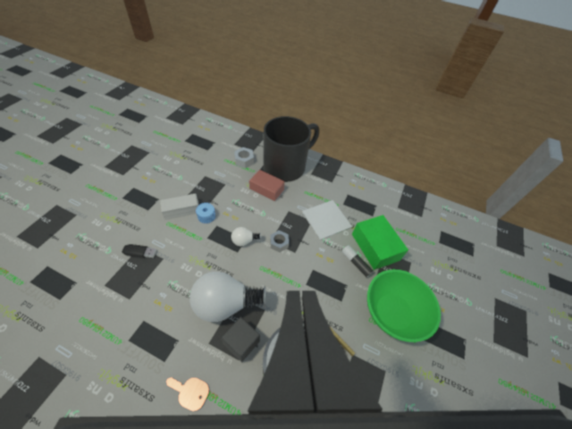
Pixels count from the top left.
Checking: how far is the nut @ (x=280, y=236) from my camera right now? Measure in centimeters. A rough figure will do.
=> 43 centimeters or so.
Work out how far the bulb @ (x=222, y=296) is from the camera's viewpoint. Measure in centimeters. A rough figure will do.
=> 33 centimeters or so.
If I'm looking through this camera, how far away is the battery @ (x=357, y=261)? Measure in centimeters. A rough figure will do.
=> Somewhere near 41 centimeters.
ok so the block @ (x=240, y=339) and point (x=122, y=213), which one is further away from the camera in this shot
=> Point (x=122, y=213) lies farther out.
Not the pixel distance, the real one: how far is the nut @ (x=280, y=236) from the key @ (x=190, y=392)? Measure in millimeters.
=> About 218 millimeters.
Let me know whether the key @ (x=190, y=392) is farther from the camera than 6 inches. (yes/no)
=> Yes
